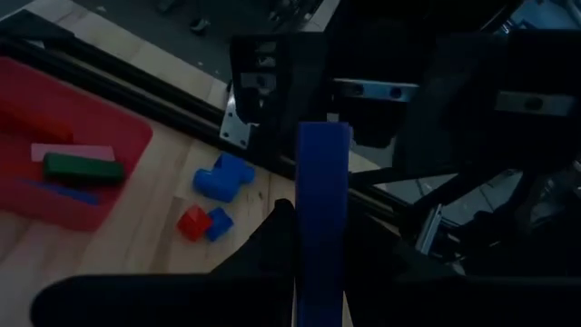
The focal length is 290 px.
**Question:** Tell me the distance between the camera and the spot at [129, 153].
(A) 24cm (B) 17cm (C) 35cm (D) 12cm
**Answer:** (C) 35cm

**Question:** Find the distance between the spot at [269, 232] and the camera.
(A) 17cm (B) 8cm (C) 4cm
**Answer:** (B) 8cm

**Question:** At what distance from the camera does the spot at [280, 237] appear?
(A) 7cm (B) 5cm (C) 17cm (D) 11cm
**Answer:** (A) 7cm

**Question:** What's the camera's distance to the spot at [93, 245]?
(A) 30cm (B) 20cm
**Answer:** (A) 30cm

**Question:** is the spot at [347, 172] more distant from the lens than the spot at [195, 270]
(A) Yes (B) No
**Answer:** (B) No

